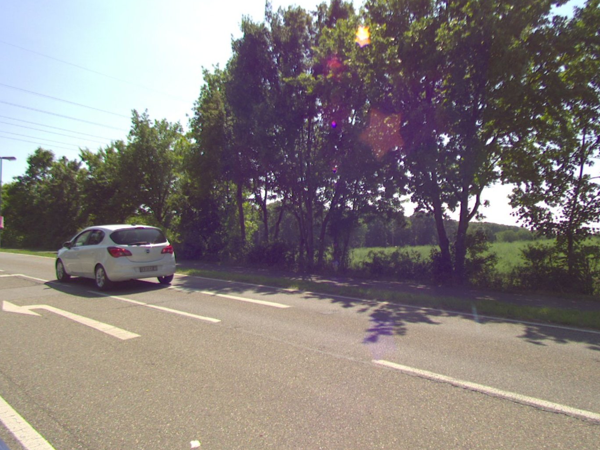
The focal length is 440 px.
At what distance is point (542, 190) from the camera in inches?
623

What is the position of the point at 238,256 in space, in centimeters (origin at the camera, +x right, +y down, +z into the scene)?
(-292, 147, 2140)

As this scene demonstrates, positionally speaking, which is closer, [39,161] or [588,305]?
[588,305]

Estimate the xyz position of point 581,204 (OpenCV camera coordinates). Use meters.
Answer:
(8.35, -0.57, 12.45)

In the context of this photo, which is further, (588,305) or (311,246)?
(311,246)

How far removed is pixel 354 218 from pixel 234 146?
6.27 m

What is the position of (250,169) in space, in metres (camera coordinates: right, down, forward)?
(-2.05, -2.28, 18.60)

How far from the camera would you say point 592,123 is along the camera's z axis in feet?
40.1

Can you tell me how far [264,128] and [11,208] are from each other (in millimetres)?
40213

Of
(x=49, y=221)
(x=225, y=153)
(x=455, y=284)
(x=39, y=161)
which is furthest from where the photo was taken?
(x=39, y=161)

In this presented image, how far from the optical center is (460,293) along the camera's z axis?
11.8 m

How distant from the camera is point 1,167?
31.8m

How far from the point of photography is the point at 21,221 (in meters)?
45.9

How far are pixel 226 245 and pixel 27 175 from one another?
101 ft

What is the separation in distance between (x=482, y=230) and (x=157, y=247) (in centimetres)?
953

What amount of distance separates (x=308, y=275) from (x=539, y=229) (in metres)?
8.30

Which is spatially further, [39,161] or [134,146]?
[39,161]

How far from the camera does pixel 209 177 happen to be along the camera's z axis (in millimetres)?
22597

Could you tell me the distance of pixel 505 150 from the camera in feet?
52.4

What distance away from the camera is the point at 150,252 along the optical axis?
30.1ft

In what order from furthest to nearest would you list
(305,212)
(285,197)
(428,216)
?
(305,212) → (285,197) → (428,216)

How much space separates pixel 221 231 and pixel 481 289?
18080mm

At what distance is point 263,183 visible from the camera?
18.3 m
